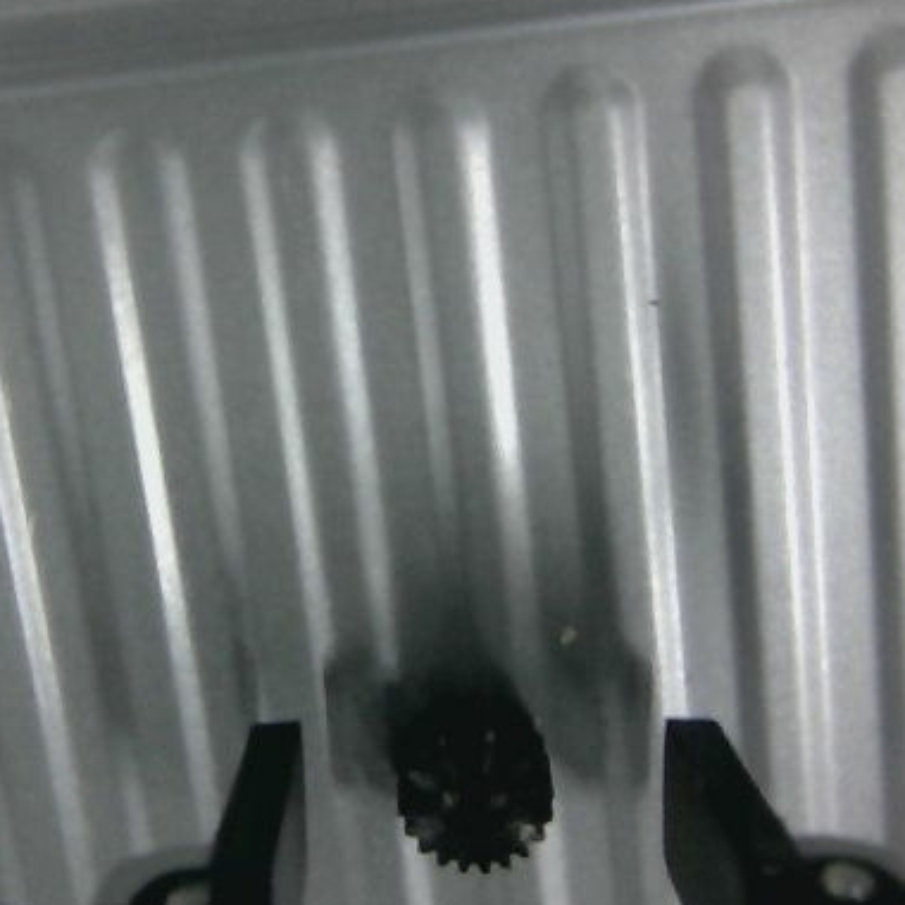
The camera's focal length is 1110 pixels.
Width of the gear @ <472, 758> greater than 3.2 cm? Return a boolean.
False
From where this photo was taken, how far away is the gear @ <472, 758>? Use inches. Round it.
6 in.
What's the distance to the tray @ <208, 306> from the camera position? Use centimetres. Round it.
15 cm.
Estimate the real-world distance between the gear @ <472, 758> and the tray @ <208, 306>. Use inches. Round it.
3 in.
